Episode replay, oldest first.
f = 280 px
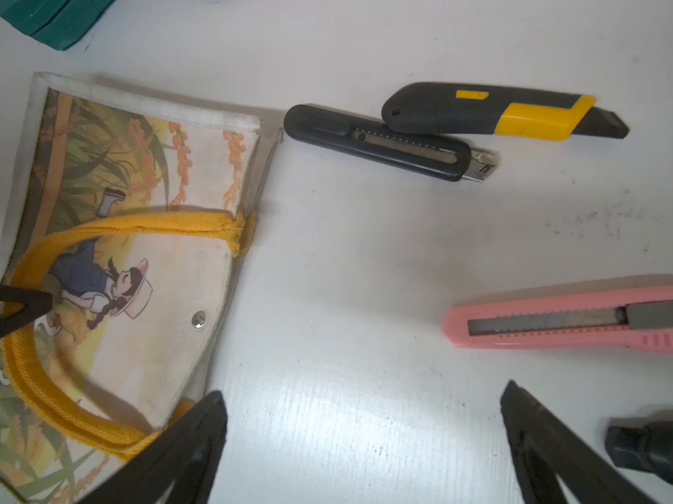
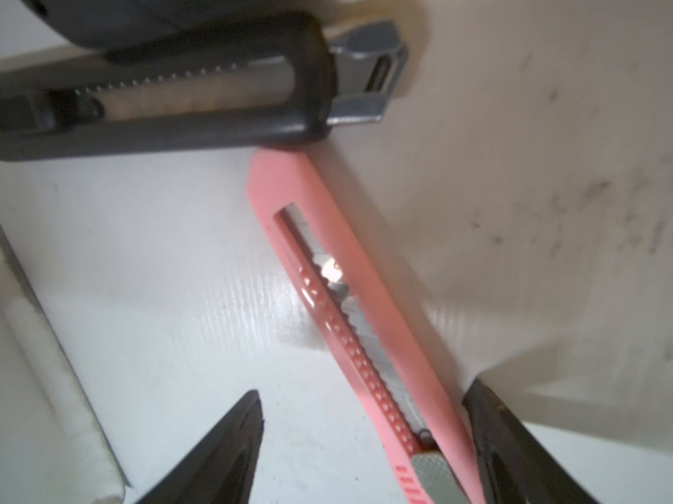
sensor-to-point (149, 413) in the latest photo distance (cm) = 16.5
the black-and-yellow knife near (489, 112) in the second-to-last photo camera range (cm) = 17.6
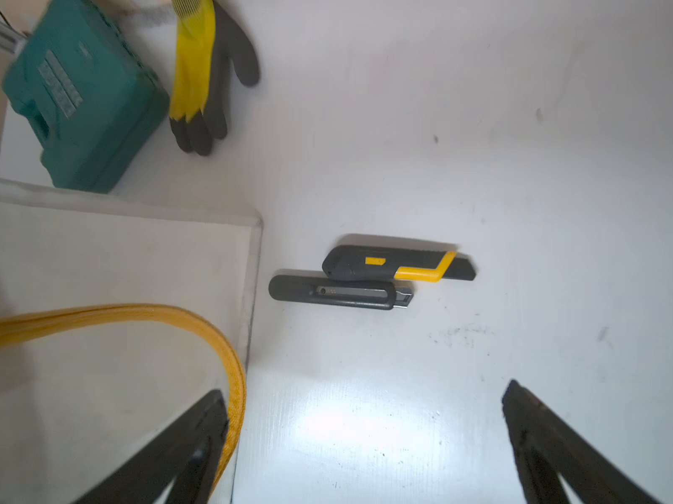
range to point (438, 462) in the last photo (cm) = 26.5
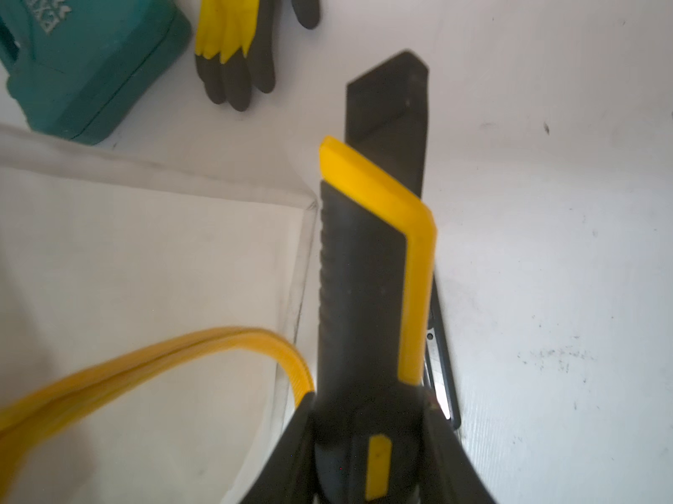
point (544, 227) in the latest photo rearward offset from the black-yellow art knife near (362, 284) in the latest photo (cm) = 16.8
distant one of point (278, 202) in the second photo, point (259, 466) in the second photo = point (259, 466) in the second photo
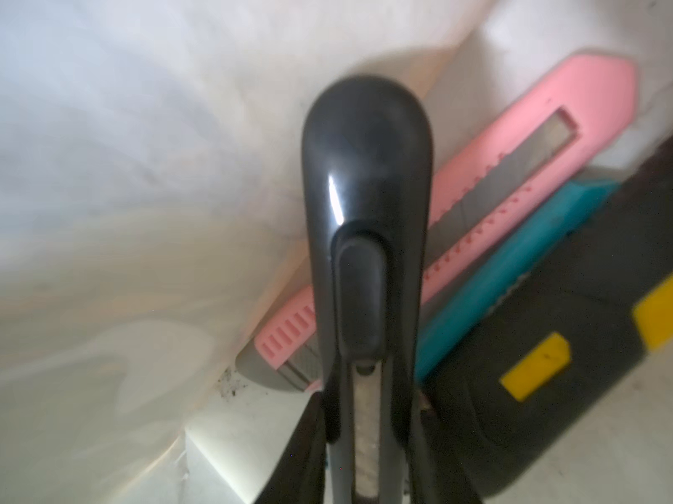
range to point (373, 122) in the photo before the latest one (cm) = 7.0
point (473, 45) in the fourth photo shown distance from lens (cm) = 25.2
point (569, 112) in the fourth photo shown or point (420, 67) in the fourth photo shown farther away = point (569, 112) in the fourth photo shown
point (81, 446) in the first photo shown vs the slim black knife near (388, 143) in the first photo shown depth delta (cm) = 4.1
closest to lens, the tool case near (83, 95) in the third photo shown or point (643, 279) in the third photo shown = point (643, 279) in the third photo shown
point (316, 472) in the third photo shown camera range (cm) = 30.7
